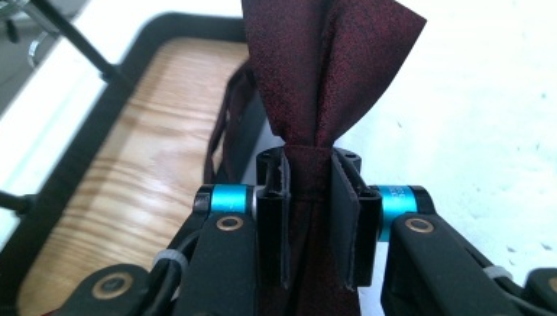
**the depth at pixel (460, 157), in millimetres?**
Approximately 161 millimetres.

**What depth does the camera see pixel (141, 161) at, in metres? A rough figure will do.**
Around 0.19 metres.

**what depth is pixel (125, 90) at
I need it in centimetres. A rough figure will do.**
Pixel (125, 90) sits about 21 centimetres away.

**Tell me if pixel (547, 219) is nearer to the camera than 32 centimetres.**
yes

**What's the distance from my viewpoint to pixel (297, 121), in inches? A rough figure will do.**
The depth is 4 inches.

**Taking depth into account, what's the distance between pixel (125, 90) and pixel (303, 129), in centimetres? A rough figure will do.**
16 centimetres or so.

